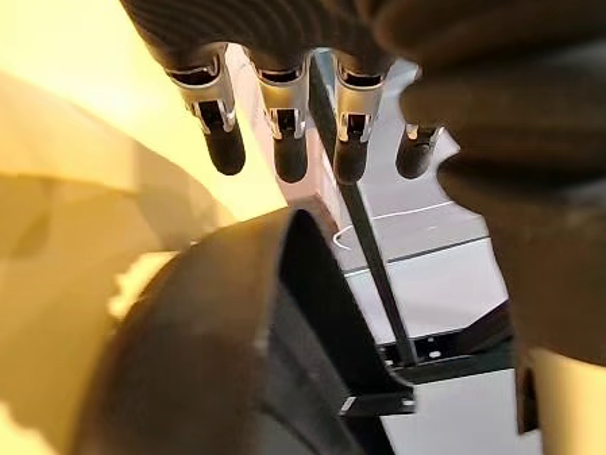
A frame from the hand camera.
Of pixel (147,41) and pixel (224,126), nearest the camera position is pixel (147,41).
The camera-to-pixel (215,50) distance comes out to 4 in.
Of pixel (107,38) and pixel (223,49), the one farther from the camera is pixel (107,38).
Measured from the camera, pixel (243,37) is 3 in away.
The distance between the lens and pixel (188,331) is 5 in.
